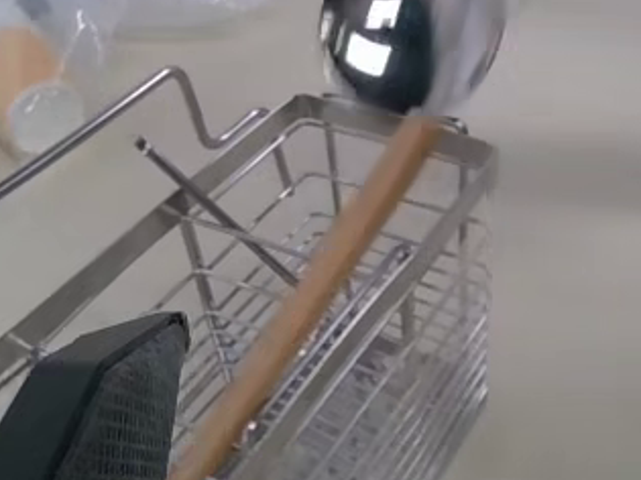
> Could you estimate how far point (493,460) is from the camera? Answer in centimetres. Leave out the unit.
32.1
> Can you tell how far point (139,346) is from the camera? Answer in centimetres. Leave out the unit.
8.6
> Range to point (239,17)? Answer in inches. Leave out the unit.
25.5
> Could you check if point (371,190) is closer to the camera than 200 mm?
yes
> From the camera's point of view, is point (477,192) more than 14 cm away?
yes
